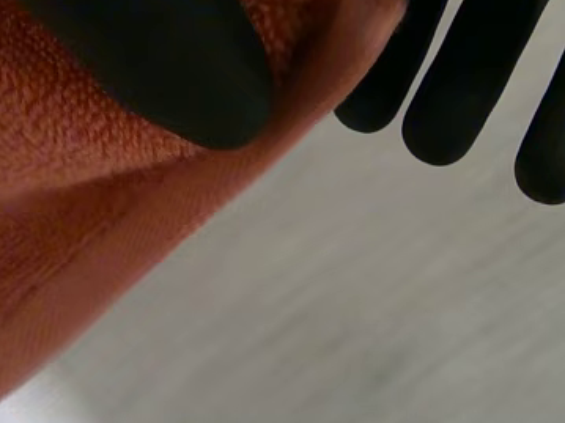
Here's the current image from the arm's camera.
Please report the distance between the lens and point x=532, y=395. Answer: Roughly 22.4 inches.
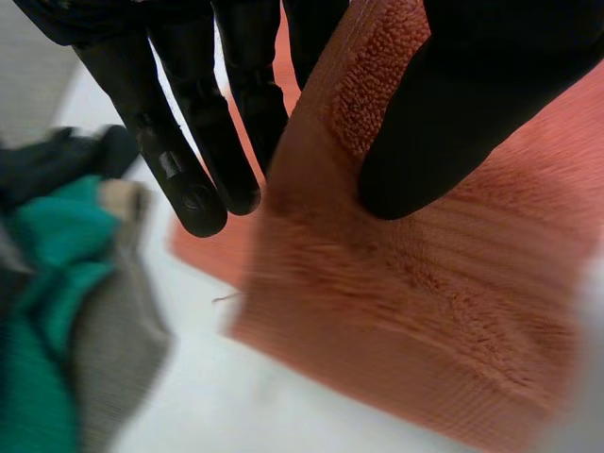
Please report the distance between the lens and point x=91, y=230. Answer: Roughly 12.1 inches.
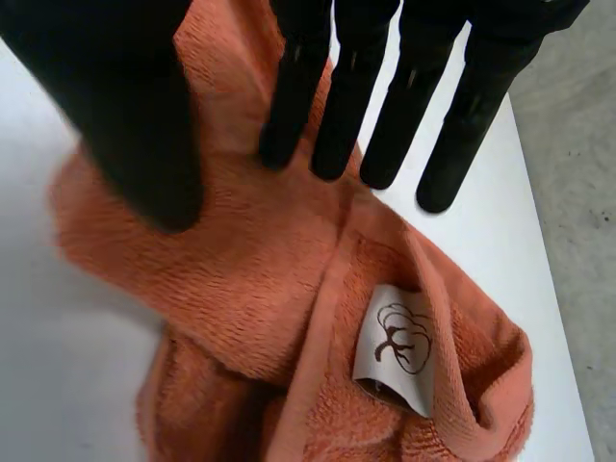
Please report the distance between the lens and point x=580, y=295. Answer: Roughly 19.8 inches.
